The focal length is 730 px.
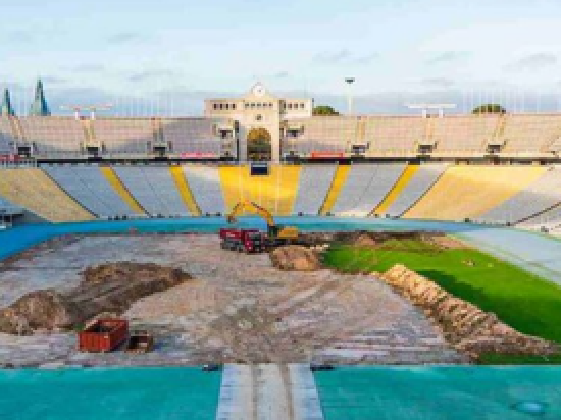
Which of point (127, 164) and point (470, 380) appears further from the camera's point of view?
point (127, 164)

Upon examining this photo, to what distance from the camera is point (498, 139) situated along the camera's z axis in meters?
76.2

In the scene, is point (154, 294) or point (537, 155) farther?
point (537, 155)

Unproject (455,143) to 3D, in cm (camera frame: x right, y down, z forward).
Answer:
(1837, -710, 7743)

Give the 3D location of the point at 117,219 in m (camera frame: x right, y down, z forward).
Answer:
(-14.62, 0.76, 64.83)

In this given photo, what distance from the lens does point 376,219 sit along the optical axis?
65.8m

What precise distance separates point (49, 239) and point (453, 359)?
3592 centimetres

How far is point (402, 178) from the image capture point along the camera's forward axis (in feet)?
241

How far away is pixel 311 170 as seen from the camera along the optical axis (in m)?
77.0

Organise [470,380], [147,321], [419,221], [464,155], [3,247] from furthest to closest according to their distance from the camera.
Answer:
[464,155] > [419,221] > [3,247] > [147,321] > [470,380]

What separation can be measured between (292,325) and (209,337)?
346 cm

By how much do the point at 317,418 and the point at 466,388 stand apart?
16.4 feet

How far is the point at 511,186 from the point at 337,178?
16.9 metres

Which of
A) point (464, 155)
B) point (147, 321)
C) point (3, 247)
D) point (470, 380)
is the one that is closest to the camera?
point (470, 380)

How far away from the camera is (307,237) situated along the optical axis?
49.9m

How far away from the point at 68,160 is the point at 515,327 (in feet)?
193

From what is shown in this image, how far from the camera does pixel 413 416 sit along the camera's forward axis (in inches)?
755

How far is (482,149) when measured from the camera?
2987 inches

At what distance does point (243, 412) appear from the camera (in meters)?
19.3

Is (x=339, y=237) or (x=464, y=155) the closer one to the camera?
(x=339, y=237)

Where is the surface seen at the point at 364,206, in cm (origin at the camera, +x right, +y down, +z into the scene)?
(776, -41, 6904)

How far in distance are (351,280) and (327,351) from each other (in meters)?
12.7

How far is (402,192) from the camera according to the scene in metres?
70.7
